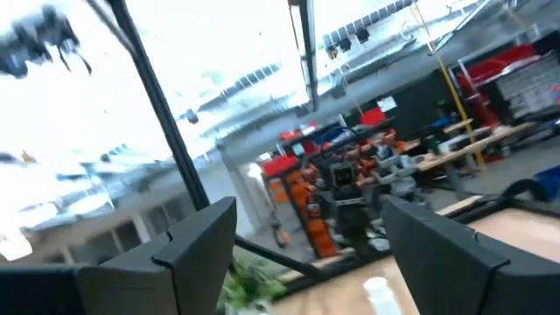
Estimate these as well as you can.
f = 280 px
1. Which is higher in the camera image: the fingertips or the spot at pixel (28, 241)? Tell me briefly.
The fingertips are higher in the camera image.
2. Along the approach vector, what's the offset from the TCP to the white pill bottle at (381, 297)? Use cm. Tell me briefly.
Still 25.2 centimeters.
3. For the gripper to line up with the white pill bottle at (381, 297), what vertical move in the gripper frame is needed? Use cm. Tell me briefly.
Around 31.7 centimeters down, I think.
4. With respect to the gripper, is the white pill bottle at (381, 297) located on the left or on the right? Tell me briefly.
Right.
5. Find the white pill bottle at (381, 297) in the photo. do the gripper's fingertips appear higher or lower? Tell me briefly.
In the photo, the gripper's fingertips appear higher than the white pill bottle at (381, 297).
